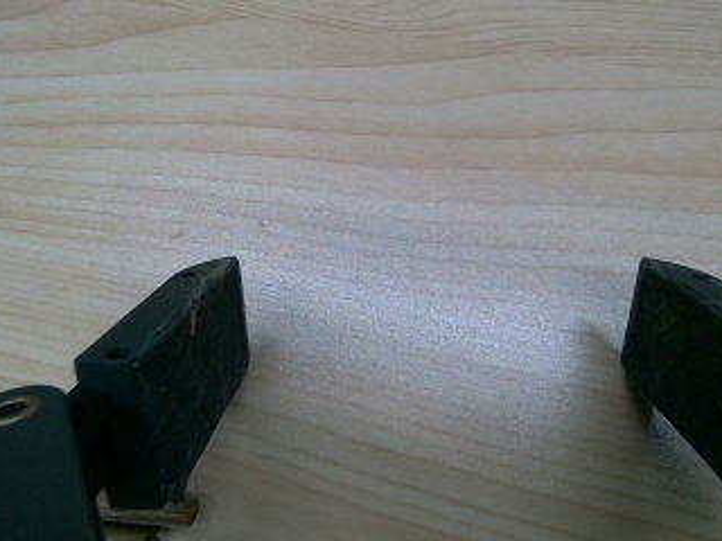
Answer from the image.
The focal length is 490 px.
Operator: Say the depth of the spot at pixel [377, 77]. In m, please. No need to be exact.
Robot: 0.14 meters
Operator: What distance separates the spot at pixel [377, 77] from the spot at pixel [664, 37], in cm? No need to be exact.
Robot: 9 centimeters
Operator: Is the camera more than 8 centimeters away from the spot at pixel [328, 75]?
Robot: Yes
